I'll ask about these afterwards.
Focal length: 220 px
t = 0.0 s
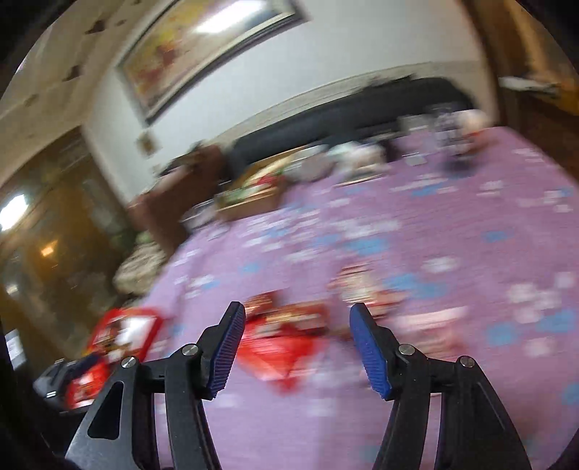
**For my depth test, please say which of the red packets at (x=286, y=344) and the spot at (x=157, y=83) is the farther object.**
The spot at (x=157, y=83)

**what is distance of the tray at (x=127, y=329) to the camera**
314 mm

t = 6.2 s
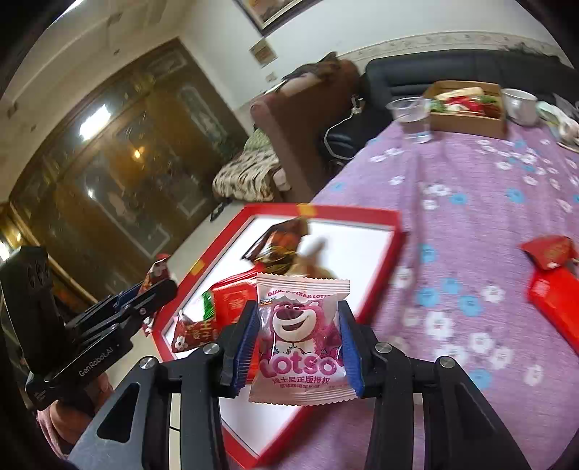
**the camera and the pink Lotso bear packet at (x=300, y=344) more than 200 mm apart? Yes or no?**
No

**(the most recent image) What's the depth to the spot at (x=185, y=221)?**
2723 mm

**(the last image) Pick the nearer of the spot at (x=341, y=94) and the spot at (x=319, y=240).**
The spot at (x=319, y=240)

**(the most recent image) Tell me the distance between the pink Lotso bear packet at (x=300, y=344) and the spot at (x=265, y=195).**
1721 mm

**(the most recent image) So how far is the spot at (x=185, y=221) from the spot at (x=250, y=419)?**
2989 mm

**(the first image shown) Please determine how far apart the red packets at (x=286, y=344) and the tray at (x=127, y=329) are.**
339 mm

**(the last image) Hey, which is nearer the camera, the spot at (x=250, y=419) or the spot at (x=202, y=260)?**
The spot at (x=250, y=419)

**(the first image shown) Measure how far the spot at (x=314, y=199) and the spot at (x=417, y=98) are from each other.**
1215 mm

